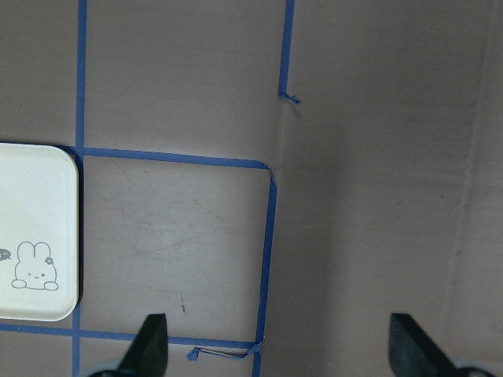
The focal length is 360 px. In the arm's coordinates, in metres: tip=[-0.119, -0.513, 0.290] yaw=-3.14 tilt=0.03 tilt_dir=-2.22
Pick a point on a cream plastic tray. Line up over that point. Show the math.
Cream plastic tray: at (39, 180)
Spot straight below the gripper: (261, 214)
Offset right in the image ≈ -0.272 m
Offset up in the image ≈ 0.048 m
Image right, in the arm's axes = (cos(yaw), sin(yaw)) = (cos(-3.14), sin(-3.14)) = (-1.000, -0.002)
Image up, in the arm's axes = (-sin(yaw), cos(yaw)) = (0.002, -1.000)
Move = offset right × image right + offset up × image up = -0.272 × (-1.000, -0.002) + 0.048 × (0.002, -1.000) = (0.272, -0.047) m
Goal = tip + move = (-0.119, -0.513) + (0.272, -0.047) = (0.153, -0.560) m
Length of the move = √(0.272² + (-0.047)²) = 0.276 m
Lined up already (within 0.02 m)? 0.276 ≥ 0.02, so no
